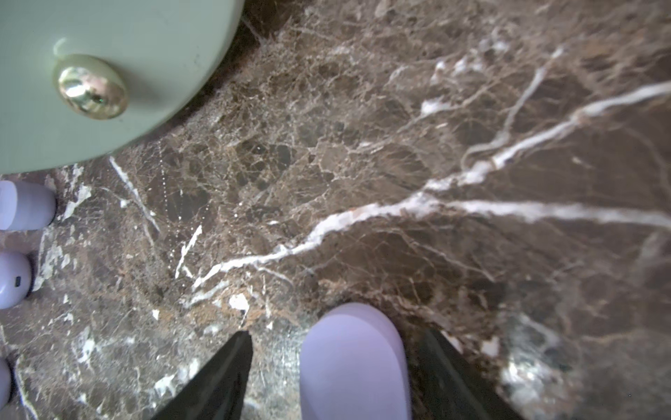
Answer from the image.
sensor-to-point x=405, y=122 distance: 4.2 in
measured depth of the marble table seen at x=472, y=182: 3.8 in
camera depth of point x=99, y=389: 6.9 in
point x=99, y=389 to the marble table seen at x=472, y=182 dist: 11.0 in
